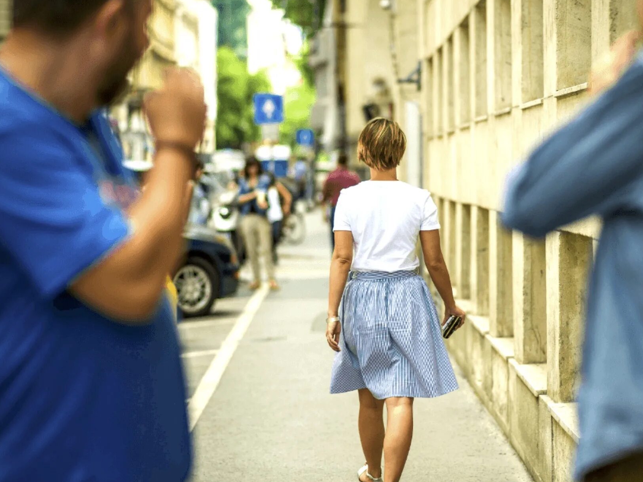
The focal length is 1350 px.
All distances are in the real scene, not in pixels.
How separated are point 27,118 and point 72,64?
14 cm

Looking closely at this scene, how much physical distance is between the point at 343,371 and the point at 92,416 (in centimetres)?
450

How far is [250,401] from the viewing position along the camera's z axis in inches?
407

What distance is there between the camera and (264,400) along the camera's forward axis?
34.1 feet

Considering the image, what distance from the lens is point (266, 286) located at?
2167 cm

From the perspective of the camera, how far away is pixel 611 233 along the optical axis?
7.13ft

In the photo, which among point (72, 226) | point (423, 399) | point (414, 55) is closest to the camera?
point (72, 226)

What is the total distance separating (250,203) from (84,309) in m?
18.8

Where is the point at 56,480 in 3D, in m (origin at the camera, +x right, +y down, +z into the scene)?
(-0.42, 0.38, 2.14)

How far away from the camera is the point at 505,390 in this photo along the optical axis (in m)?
8.70

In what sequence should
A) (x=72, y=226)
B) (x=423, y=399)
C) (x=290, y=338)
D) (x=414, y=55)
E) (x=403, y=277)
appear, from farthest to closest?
(x=414, y=55)
(x=290, y=338)
(x=423, y=399)
(x=403, y=277)
(x=72, y=226)

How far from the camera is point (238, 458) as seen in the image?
318 inches

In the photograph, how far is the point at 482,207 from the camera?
1186cm

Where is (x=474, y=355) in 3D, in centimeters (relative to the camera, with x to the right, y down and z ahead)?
(124, 93, 1095)

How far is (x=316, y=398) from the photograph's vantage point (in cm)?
1042

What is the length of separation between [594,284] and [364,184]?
4.43m

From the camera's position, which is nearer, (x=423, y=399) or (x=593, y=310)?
(x=593, y=310)

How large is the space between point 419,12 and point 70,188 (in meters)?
18.3

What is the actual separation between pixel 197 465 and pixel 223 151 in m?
72.1

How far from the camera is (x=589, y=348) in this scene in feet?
7.23

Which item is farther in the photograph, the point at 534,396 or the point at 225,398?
the point at 225,398

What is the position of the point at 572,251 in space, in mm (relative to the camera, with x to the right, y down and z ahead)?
(1308, 55, 7016)

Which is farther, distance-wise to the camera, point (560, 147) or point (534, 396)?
point (534, 396)
